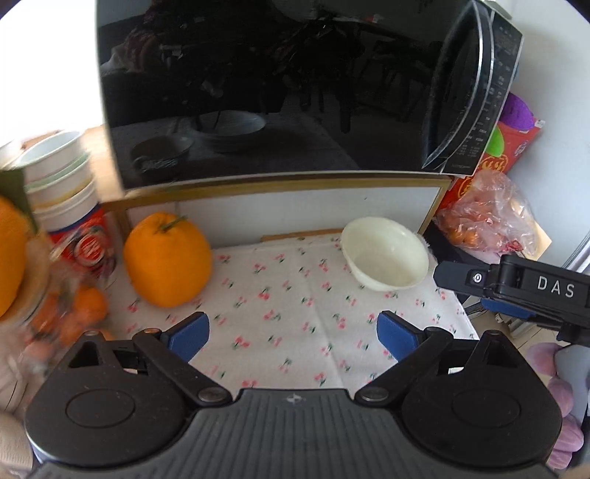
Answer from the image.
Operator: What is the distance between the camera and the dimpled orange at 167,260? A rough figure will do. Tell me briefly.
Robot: 227 mm.
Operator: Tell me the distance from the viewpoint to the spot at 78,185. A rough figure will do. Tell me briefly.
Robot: 190 mm from the camera.
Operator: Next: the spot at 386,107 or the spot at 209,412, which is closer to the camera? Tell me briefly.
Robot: The spot at 209,412 is closer.
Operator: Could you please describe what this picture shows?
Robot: A black gripper reaches toward a table with a floral cloth, where an orange fruit and a pale bowl sit in front of a dark microwave, with stacked bowls, bagged items and part of another robot arm at the sides.
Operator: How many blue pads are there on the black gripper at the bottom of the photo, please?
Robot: Two blue pads.
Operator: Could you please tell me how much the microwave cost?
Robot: I'm sorry, but its price can't be told from the photo.
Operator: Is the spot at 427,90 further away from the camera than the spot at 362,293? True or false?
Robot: False.
